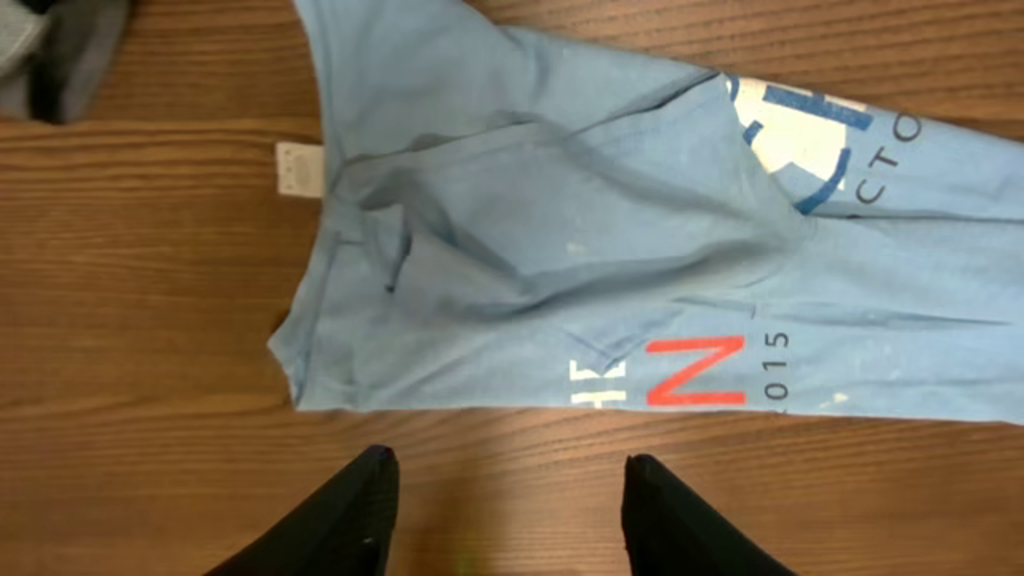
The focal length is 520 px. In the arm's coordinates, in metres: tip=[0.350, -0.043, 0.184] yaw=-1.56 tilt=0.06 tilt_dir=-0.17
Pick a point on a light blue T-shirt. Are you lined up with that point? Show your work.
Light blue T-shirt: at (596, 248)
Where the gripper would land: (509, 211)
Offset right in the image ≈ 0.047 m
Offset up in the image ≈ -0.021 m
Image right, in the arm's axes = (cos(yaw), sin(yaw)) = (cos(-1.56), sin(-1.56)) = (0.011, -1.000)
Image up, in the arm's axes = (-sin(yaw), cos(yaw)) = (1.000, 0.011)
Move = offset right × image right + offset up × image up = 0.047 × (0.011, -1.000) + (-0.021) × (1.000, 0.011) = (-0.020, -0.047) m
Goal = tip + move = (0.350, -0.043) + (-0.020, -0.047) = (0.330, -0.090) m
Distance to move = √((-0.020)² + (-0.047)²) = 0.051 m
Lined up (within 0.02 m)? 0.051 ≥ 0.02, so no
